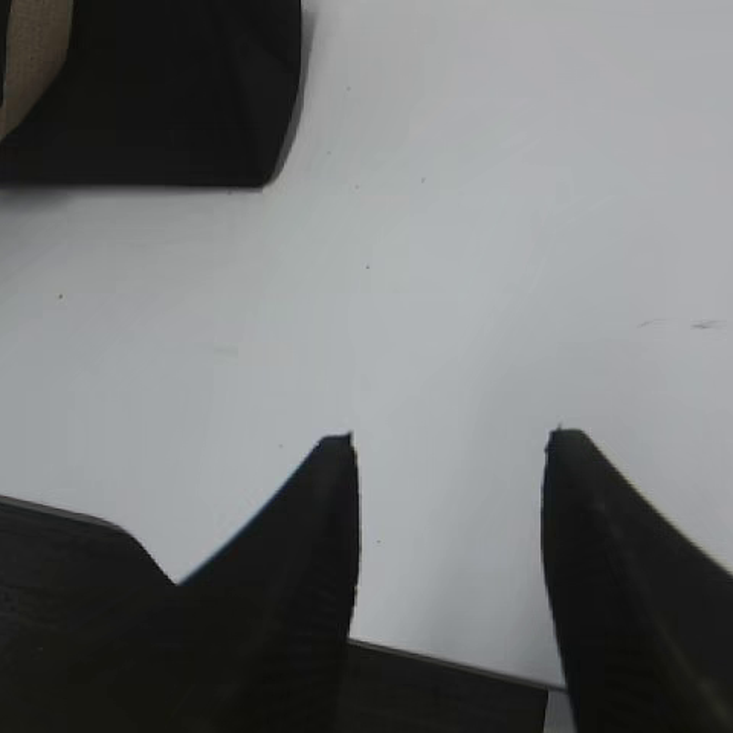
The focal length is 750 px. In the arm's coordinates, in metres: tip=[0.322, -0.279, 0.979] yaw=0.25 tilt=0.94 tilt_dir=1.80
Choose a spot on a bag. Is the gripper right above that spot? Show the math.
Bag: pixel (154, 93)
Spot straight below the gripper: (436, 651)
Offset right in the image ≈ -0.136 m
Offset up in the image ≈ 0.249 m
Image right, in the arm's axes = (cos(yaw), sin(yaw)) = (cos(0.25), sin(0.25)) = (0.969, 0.247)
Image up, in the arm's axes = (-sin(yaw), cos(yaw)) = (-0.247, 0.969)
Move = offset right × image right + offset up × image up = -0.136 × (0.969, 0.247) + 0.249 × (-0.247, 0.969) = (-0.193, 0.208) m
Goal = tip + move = (0.322, -0.279) + (-0.193, 0.208) = (0.129, -0.071) m
Distance to move = √((-0.193)² + 0.208²) = 0.284 m
Lined up (within 0.02 m)? 0.284 ≥ 0.02, so no
